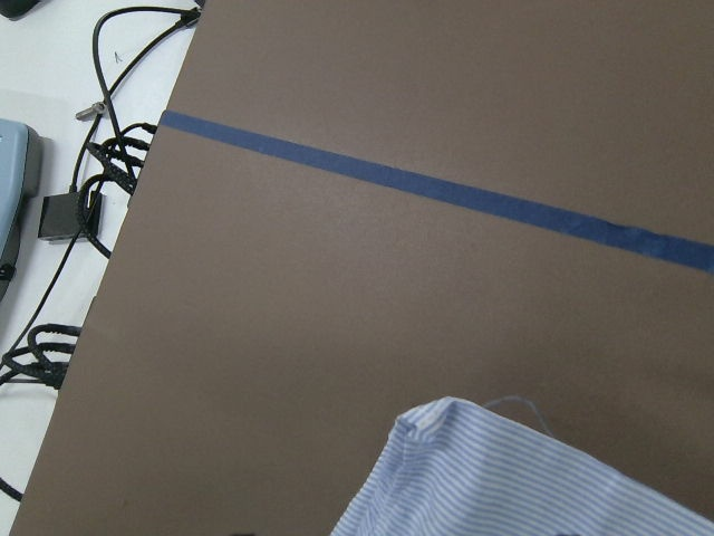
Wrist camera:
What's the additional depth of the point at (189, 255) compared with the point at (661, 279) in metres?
0.102
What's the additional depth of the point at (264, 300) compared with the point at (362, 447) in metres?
0.037
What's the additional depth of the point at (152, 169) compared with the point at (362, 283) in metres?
0.075
